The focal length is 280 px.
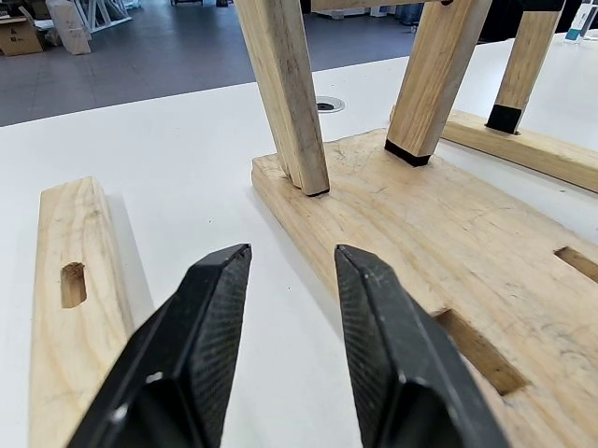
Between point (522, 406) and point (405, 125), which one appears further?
point (405, 125)

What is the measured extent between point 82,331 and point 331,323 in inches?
4.44

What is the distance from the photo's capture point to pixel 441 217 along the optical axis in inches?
6.76

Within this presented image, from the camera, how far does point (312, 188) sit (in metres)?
0.180

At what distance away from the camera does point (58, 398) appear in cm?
10.1

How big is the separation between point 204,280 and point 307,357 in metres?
0.085

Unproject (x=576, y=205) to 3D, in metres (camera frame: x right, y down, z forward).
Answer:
(0.219, -0.026, 0.221)

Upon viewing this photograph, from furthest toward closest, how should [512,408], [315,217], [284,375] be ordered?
[315,217]
[284,375]
[512,408]

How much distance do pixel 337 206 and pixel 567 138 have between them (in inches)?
12.47

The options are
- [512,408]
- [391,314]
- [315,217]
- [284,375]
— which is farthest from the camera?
[315,217]

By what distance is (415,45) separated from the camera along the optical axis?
0.190 meters

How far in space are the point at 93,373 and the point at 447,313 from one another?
0.481ft

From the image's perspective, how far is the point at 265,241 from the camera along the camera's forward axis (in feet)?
0.628

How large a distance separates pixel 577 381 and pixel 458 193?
120mm

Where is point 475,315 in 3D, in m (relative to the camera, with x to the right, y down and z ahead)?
(0.076, 0.034, 0.123)

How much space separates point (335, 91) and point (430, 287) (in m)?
0.367

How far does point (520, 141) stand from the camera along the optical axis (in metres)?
0.257

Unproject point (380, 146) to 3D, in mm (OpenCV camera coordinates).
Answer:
(69, -78, 239)

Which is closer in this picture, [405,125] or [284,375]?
[284,375]

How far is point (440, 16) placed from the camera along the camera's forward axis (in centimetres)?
17.2

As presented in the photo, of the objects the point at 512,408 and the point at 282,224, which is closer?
the point at 512,408

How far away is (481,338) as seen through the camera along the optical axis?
0.117 metres

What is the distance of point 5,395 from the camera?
0.121 metres
